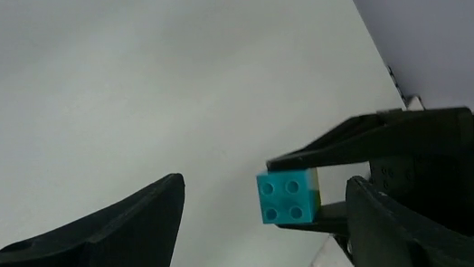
1. Please say if the teal lego is on the left or right of the tool.
right
2. How far ahead of the fingertips, along the approach axis, is the teal lego? I need it in millimeters.
27
